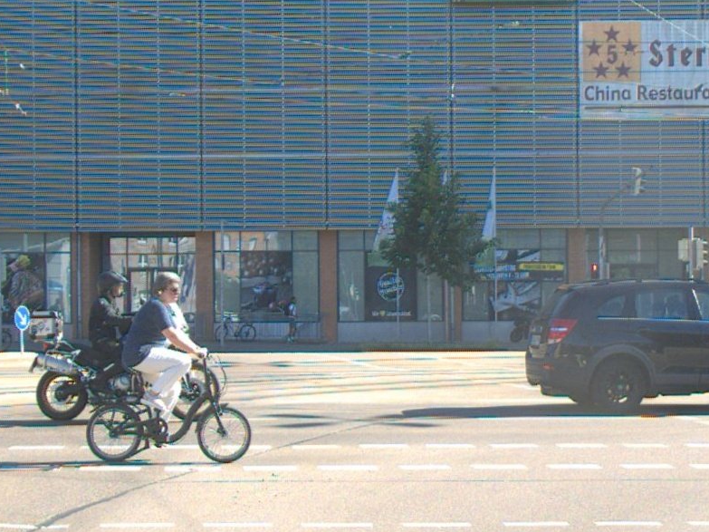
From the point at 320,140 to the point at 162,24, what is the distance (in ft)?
27.2

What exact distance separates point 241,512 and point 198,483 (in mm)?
1611

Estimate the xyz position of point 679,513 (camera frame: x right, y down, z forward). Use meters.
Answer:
(2.37, 1.71, 10.54)

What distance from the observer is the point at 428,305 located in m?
63.0

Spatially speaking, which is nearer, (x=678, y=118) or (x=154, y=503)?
(x=154, y=503)

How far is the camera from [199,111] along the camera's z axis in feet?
208

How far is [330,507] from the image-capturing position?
35.5 ft

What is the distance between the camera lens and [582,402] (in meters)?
19.1

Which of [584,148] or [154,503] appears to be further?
[584,148]

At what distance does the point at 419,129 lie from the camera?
6260 centimetres

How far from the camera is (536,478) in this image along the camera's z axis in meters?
12.6

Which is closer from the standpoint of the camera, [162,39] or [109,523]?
[109,523]

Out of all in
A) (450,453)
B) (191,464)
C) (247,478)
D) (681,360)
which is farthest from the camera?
(681,360)

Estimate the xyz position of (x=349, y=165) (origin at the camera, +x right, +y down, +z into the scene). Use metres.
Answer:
(-0.23, -4.10, 62.75)

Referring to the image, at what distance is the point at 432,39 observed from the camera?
62.8 m

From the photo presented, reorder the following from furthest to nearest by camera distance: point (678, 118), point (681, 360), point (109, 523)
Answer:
point (678, 118) → point (681, 360) → point (109, 523)

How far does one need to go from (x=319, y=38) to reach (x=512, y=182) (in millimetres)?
10135

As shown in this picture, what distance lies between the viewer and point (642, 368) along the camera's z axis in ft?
63.2

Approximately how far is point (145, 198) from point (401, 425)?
155 ft

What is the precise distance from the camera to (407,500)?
1110 cm

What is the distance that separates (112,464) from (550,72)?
50.9 metres

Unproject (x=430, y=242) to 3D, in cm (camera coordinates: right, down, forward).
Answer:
(282, -82, 5384)

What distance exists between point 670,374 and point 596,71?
44.4m
